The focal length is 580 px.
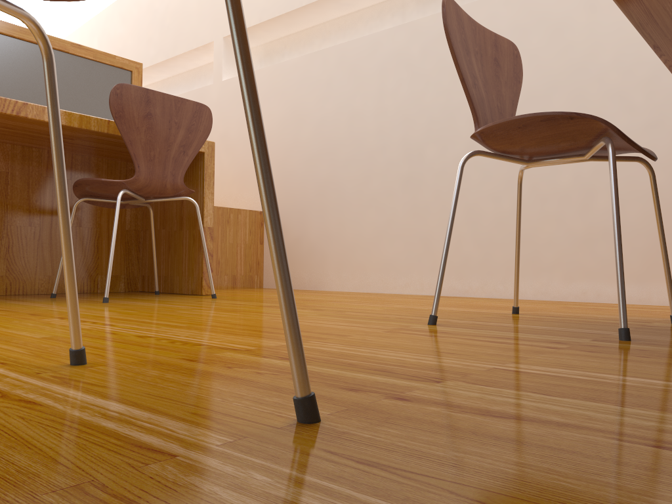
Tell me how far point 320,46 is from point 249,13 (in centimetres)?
46

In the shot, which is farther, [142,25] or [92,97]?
[142,25]

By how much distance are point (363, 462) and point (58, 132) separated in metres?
0.49

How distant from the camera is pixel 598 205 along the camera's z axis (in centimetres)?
205

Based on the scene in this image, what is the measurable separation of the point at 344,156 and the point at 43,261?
139 cm

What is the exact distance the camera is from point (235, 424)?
42 centimetres

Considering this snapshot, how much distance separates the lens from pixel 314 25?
3252 millimetres

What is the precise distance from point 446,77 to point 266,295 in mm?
1183

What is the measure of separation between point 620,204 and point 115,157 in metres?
1.93

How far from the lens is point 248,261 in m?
3.07

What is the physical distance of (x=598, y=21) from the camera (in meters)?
2.06

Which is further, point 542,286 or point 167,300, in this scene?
point 542,286

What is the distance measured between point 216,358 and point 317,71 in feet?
8.04

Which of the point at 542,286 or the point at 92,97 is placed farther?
the point at 92,97

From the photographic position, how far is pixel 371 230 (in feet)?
8.82

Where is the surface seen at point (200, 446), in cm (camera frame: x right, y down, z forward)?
(-9, 12, 37)

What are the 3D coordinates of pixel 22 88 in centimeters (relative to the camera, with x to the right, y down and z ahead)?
(-120, -62, 223)

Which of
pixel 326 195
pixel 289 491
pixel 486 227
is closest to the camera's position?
pixel 289 491

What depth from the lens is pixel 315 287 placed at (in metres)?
2.90

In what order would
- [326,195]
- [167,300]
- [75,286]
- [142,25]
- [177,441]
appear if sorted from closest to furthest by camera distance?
1. [177,441]
2. [75,286]
3. [167,300]
4. [326,195]
5. [142,25]

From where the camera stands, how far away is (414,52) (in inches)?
101

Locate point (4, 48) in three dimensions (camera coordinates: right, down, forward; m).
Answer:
(-1.24, -0.76, 2.18)

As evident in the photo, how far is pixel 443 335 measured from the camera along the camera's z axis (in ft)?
3.27
